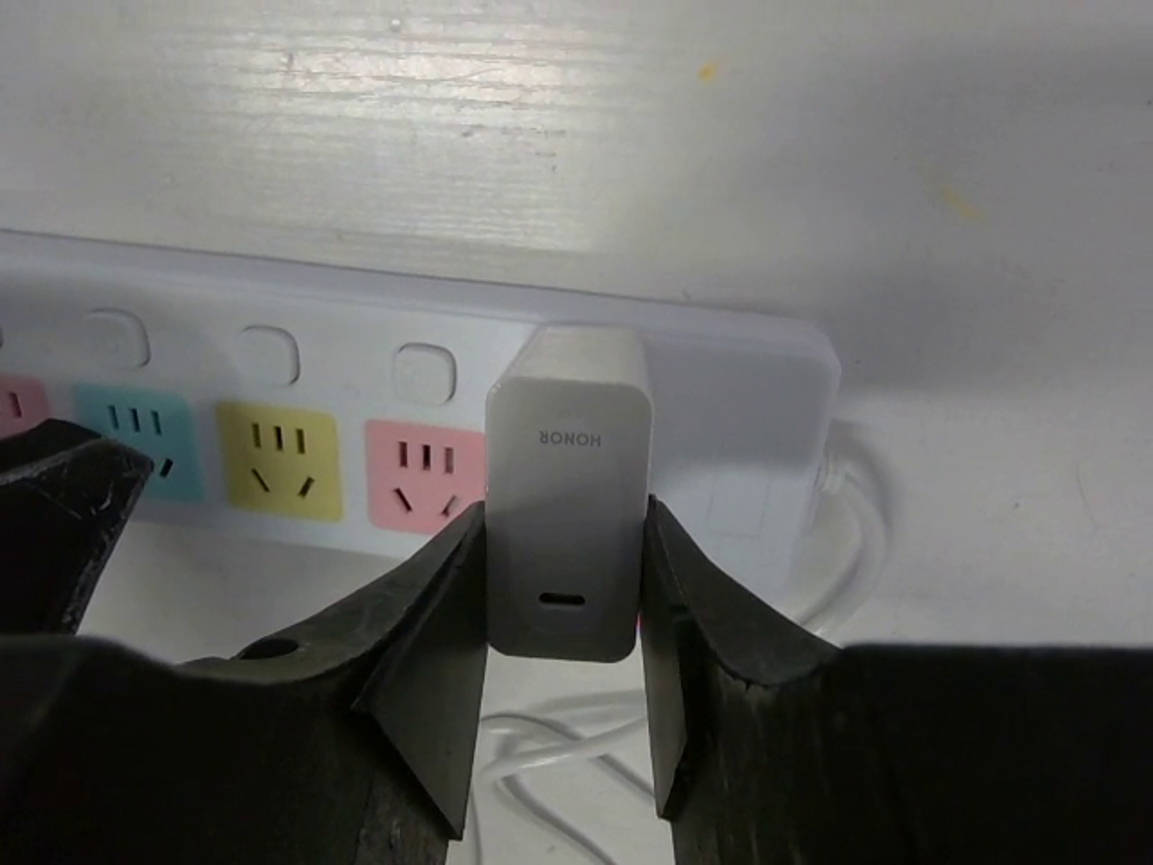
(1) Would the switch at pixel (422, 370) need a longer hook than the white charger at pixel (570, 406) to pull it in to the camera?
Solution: Yes.
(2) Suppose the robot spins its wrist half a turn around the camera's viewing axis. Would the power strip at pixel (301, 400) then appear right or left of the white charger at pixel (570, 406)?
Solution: Right.
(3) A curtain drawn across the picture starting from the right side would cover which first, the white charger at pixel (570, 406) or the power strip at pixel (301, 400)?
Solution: The white charger.
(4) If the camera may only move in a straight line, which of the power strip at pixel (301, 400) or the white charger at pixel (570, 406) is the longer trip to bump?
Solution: The power strip.
